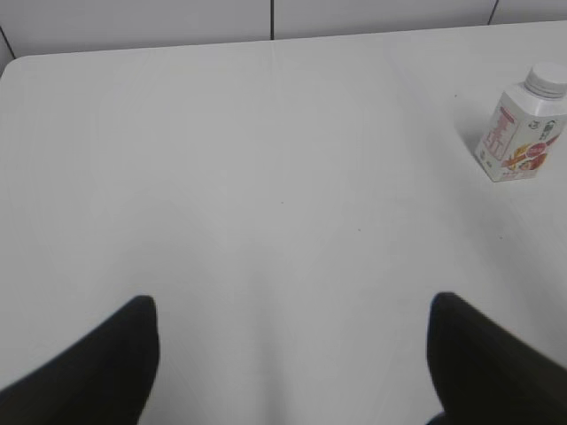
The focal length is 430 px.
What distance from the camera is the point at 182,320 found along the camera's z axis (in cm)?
30.7

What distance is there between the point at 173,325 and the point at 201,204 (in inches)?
4.46

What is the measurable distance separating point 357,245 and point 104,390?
0.287 meters

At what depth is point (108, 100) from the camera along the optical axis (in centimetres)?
48.7

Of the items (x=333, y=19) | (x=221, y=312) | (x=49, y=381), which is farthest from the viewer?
(x=333, y=19)

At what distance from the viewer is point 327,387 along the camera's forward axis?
276 mm

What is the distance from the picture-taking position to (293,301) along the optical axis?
0.317 m

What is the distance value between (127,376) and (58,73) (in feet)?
1.737

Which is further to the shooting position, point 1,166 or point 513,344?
point 1,166

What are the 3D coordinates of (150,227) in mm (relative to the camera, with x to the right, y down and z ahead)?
(-113, 22, 363)

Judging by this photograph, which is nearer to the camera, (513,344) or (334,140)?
(513,344)

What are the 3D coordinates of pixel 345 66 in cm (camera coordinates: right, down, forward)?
(7.4, -16.6, 54.2)

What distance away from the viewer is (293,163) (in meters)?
0.420

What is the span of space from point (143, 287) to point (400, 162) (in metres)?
0.259

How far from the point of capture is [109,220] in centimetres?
36.8

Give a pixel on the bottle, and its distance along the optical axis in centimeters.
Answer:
[522, 135], 36.1 centimeters

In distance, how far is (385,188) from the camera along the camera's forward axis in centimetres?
39.9

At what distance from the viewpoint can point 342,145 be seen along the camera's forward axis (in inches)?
17.29
